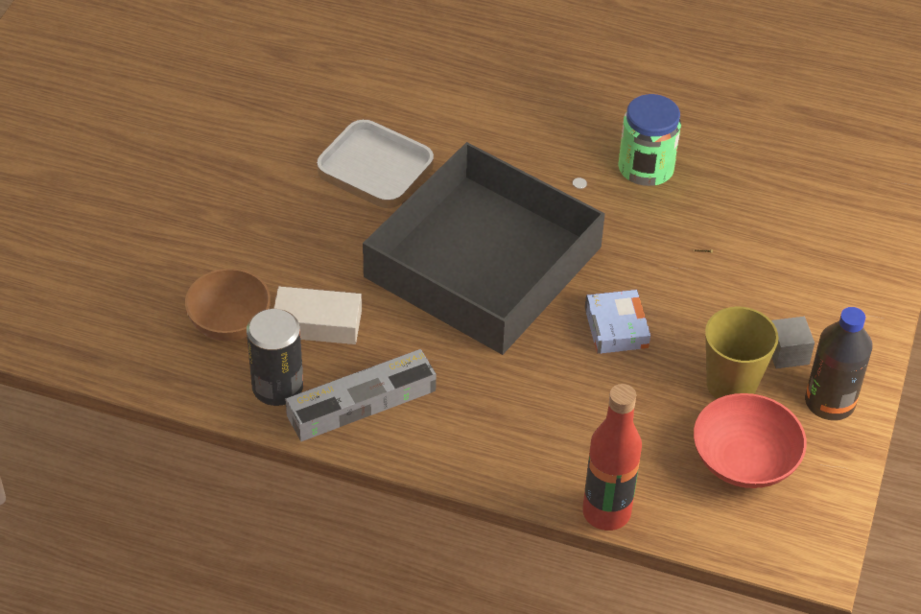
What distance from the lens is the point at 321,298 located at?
2.549 m

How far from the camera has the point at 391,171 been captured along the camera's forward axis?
2.750 m

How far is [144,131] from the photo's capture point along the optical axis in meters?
2.795

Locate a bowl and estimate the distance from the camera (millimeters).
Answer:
(225,302), 2580 millimeters

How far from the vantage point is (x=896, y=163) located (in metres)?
2.787

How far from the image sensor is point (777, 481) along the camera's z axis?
2.367 m

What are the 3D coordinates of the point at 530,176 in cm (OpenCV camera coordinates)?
(9.5, -17.9, 265.9)

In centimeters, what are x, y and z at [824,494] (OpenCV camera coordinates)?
(45.1, 23.2, 240.6)

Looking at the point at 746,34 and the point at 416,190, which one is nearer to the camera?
the point at 416,190

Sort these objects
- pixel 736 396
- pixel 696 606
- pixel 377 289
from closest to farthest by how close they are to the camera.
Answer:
1. pixel 736 396
2. pixel 377 289
3. pixel 696 606

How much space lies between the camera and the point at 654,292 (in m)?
2.617

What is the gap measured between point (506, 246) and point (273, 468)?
95.1 centimetres

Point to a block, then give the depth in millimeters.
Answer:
(792, 342), 2504 millimeters

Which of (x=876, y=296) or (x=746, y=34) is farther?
(x=746, y=34)

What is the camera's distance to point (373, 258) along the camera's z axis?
257.9cm

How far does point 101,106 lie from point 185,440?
0.842 metres

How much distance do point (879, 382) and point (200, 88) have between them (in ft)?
3.508

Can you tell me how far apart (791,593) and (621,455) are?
274 mm

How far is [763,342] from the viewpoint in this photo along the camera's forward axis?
2.477m
